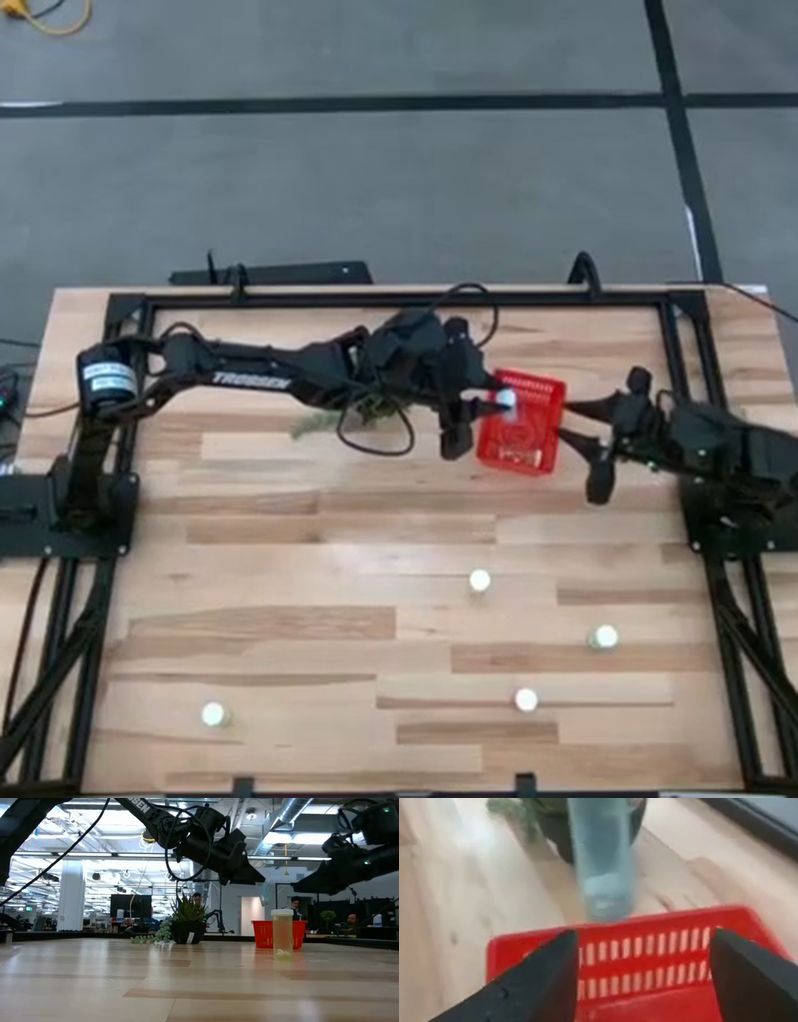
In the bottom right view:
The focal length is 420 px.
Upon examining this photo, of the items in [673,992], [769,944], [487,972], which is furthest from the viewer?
[673,992]

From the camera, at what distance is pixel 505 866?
390 mm

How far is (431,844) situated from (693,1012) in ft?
0.999

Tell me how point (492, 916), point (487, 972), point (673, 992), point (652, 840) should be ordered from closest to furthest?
point (487, 972) < point (673, 992) < point (492, 916) < point (652, 840)

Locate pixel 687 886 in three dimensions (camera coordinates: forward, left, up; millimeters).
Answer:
(367, -79, 21)

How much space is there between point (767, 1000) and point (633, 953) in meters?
0.175

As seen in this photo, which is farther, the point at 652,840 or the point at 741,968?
the point at 652,840

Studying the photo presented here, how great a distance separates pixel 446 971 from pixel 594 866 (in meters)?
0.175

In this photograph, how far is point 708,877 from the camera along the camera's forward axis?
378 mm

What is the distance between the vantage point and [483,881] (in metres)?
0.370

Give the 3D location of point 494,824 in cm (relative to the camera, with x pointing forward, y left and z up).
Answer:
(45.2, 11.4, 9.4)

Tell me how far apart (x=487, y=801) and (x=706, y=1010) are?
0.355 metres

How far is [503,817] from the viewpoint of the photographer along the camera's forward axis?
0.463 metres

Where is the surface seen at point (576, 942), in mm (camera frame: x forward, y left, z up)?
(99, 5, -7)

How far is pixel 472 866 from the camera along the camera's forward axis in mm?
390

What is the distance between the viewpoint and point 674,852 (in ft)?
1.345

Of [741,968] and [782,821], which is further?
[782,821]

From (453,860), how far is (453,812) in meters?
0.103

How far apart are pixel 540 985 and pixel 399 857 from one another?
379mm

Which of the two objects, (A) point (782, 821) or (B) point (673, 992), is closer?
(B) point (673, 992)

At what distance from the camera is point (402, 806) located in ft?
1.587

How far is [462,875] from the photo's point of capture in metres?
0.378

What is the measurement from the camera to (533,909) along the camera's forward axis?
34.1 cm
